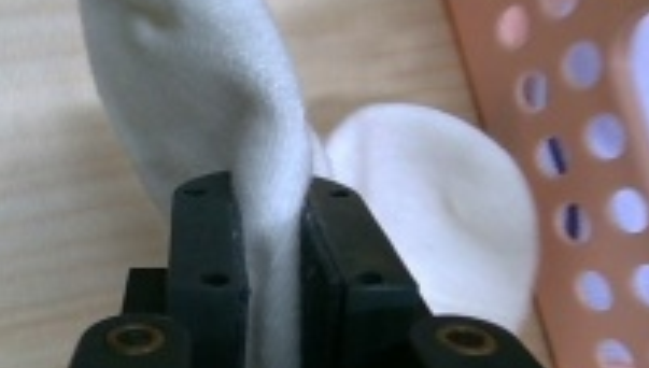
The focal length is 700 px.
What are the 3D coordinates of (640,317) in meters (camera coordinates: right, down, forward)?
(0.061, 0.027, 0.148)

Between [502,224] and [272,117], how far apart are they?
85mm

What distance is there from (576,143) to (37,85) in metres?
0.115

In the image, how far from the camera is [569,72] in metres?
0.152

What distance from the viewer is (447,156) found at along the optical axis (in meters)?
0.169

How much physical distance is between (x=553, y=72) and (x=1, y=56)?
4.62 inches

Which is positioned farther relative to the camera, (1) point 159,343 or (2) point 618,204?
(2) point 618,204

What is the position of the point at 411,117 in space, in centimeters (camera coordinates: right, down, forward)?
(1.9, -1.5, 16.9)

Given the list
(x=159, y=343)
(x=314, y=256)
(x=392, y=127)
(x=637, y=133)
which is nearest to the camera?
(x=159, y=343)

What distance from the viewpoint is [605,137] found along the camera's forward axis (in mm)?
149

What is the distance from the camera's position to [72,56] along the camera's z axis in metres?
0.153

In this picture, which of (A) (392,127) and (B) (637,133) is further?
(A) (392,127)

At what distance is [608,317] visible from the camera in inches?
6.13

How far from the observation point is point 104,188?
0.488 ft

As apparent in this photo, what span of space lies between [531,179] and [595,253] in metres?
0.023

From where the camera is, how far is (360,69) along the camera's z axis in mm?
178

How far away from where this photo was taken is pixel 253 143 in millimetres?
104
